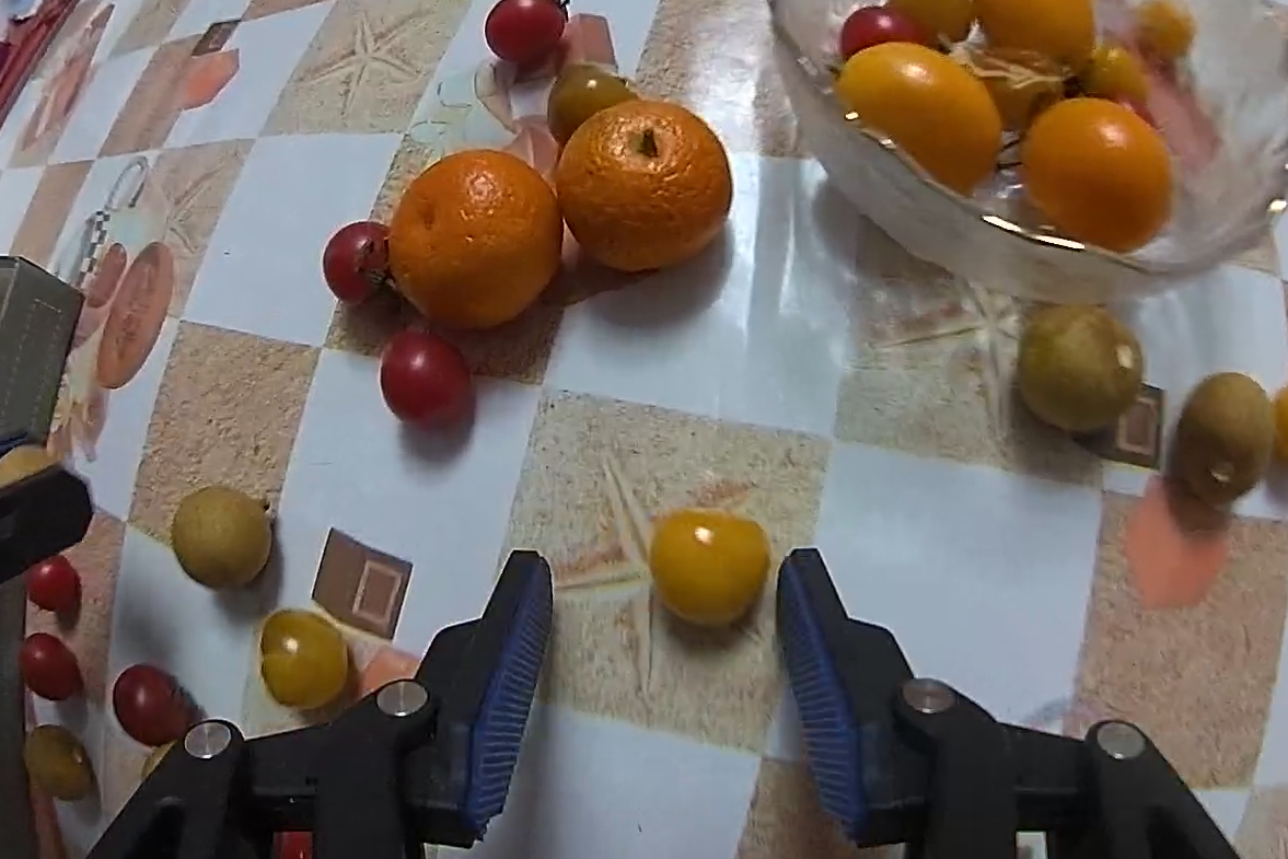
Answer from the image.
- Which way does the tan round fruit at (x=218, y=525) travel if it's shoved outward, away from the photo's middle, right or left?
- Left
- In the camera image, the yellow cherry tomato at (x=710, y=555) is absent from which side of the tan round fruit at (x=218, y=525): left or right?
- Left
